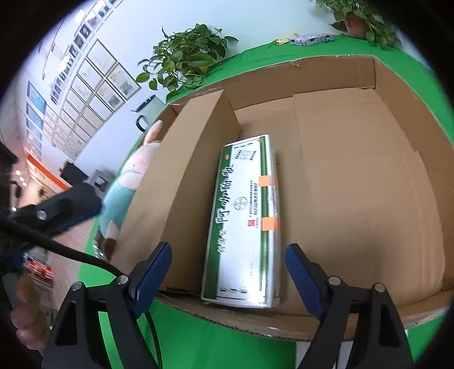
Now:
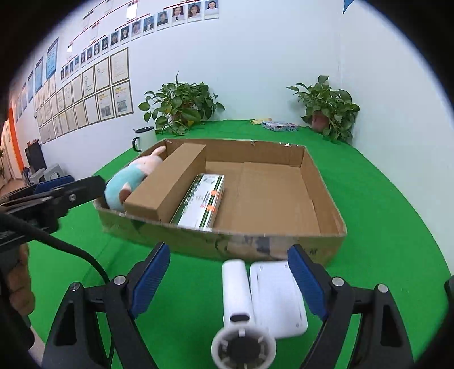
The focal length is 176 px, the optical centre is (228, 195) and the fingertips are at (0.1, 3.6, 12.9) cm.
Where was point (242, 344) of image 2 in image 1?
out of view
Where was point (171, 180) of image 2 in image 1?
[175, 180]
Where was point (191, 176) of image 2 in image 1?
[212, 155]
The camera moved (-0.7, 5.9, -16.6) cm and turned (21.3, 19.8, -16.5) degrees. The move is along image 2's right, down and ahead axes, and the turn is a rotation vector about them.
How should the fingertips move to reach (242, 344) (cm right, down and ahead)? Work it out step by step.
Match in image 1: out of view, so can't triangulate
Depth by eye ≈ 11.4 cm
Right of the camera ≈ 1.2 cm
Down from the camera ≈ 13.2 cm
From the fingertips = (right, down, depth) - fingertips = (1.2, 13.2, 11.4) - (0.1, 3.6, 12.9) = (1.1, 9.6, -1.5) cm
If I closed now, would that point be between the fingertips? no
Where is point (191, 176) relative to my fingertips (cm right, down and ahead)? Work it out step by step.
Match in image 1: (212, 155)
Lens distortion: small
Without the rotation = (212, 155) rotated by (-21.3, -19.8, 16.5) degrees = (151, 208)
Parallax in x = 151 - 191 = -40 px
Pixels from centre = 151 - 228 = -77 px
Depth = (focal length · move right - pixels from centre · move ahead) / parallax = (176 · (-0.7) - (-77) · (-16.6)) / (-40) = (-123.2 - 1278.2) / (-40) = -1401.4 / (-40) = 35.0 cm
Right of the camera = (x - centre x) · depth / focal length = (191 - 228) · 35.0 / 176 = -7.4 cm
Down from the camera = (y - centre y) · depth / focal length = (176 - 195) · 35.0 / 176 = -3.8 cm
From the fingertips = (right, down, depth) - fingertips = (-7.4, -3.8, 35.0) - (0.1, 3.6, 12.9) = (-7.5, -7.4, 22.1) cm
If I closed now, would that point be between the fingertips? no
